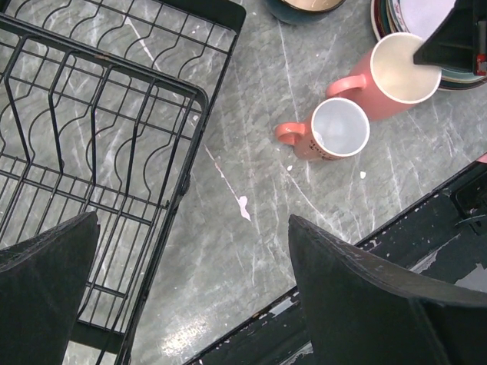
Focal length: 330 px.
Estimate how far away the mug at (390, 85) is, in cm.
36.3
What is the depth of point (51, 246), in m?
0.104
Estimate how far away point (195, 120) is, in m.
0.439
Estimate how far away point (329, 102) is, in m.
0.373
